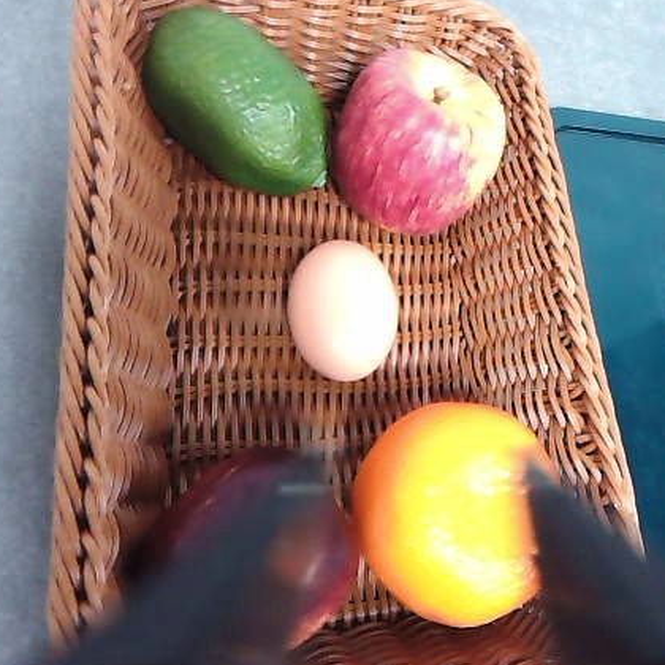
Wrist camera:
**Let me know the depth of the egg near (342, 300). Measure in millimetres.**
277

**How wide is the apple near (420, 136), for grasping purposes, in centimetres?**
6.7

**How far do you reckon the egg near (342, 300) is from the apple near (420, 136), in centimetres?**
7.0

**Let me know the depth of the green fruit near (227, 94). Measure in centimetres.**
27.4

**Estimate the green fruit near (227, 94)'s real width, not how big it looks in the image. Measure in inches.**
2.2

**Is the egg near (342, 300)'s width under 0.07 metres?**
Yes.

